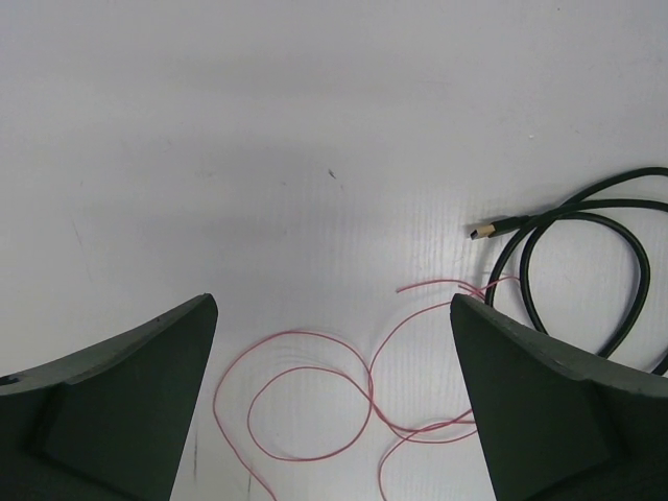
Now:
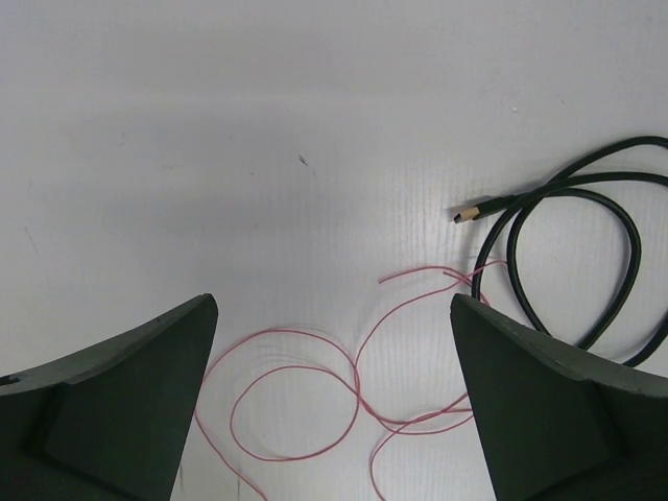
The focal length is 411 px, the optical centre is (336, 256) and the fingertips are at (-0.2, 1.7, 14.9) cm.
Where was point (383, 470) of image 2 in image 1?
[391, 477]
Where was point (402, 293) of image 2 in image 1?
[418, 303]
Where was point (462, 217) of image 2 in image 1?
[479, 234]
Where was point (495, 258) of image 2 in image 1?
[508, 274]
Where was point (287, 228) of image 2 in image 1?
[313, 236]
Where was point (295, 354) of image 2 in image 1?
[313, 356]
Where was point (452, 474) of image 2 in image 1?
[459, 486]
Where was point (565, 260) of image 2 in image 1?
[576, 280]
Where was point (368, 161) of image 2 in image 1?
[392, 178]
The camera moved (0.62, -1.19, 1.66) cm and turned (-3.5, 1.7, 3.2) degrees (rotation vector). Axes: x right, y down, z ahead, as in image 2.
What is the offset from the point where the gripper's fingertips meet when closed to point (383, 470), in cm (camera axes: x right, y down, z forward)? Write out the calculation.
Same point in image 1: (391, 477)
Lens distortion: small
With the camera's turn undone = (391, 477) rotated by (3.5, -1.7, -3.2) degrees = (388, 442)
Parallax in y = 442 - 470 = -28 px
Pixels from centre = 442 - 256 = 186 px
Depth = (focal length · move down - pixels from centre · move ahead) / parallax = (411 · (-1.19) - 186 · 1.66) / (-28) = (-489.09 - 308.76) / (-28) = -797.85 / (-28) = 28.5 cm
Right of the camera = (x - centre x) · depth / focal length = (383 - 336) · 28.5 / 411 = 3.3 cm
Down from the camera = (y - centre y) · depth / focal length = (470 - 256) · 28.5 / 411 = 14.8 cm
From the fingertips = (right, down, depth) - fingertips = (3.3, 14.8, 28.5) - (-0.2, 1.7, 14.9) = (3.5, 13.1, 13.6) cm
Would the fingertips close on that exact spot? no
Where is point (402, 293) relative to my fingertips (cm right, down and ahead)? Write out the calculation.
Same point in image 1: (418, 303)
Lens distortion: small
With the camera's turn undone = (418, 303) rotated by (3.5, -1.7, -3.2) degrees = (407, 273)
Parallax in y = 273 - 293 = -20 px
Pixels from centre = 273 - 256 = 17 px
Depth = (focal length · move down - pixels from centre · move ahead) / parallax = (411 · (-1.19) - 17 · 1.66) / (-20) = (-489.09 - 28.22) / (-20) = -517.31 / (-20) = 25.9 cm
Right of the camera = (x - centre x) · depth / focal length = (402 - 336) · 25.9 / 411 = 4.2 cm
Down from the camera = (y - centre y) · depth / focal length = (293 - 256) · 25.9 / 411 = 2.3 cm
From the fingertips = (right, down, depth) - fingertips = (4.2, 2.3, 25.9) - (-0.2, 1.7, 14.9) = (4.4, 0.6, 11.0) cm
Would the fingertips close on that exact spot? no
